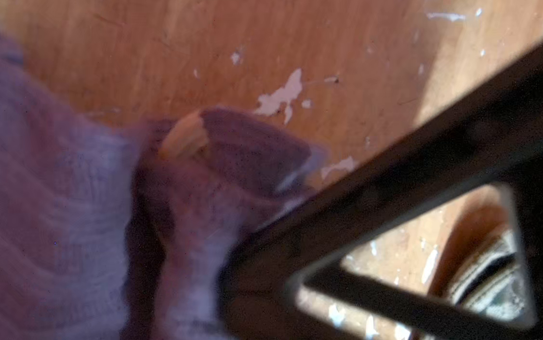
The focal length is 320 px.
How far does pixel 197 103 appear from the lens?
9.1 centimetres

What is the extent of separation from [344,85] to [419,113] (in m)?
0.038

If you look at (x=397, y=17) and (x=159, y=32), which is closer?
(x=159, y=32)

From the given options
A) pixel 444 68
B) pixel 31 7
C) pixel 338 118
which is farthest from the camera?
pixel 444 68

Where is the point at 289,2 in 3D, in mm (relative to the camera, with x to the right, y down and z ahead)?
(4, -46, 102)

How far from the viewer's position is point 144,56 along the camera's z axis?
82 mm

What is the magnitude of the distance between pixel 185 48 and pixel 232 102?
0.019m

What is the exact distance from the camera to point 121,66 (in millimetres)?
79

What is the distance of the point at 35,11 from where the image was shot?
6.8cm

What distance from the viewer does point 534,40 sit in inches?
6.66

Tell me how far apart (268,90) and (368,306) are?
68 mm

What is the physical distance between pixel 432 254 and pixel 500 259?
0.028m

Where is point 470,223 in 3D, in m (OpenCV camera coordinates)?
(0.090, 0.024, 0.168)

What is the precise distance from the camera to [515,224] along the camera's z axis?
9.3 cm

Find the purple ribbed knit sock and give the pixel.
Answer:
(25,230)

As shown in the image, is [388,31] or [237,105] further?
[388,31]

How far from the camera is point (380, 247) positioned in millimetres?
139

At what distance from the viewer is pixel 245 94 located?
9.8 centimetres
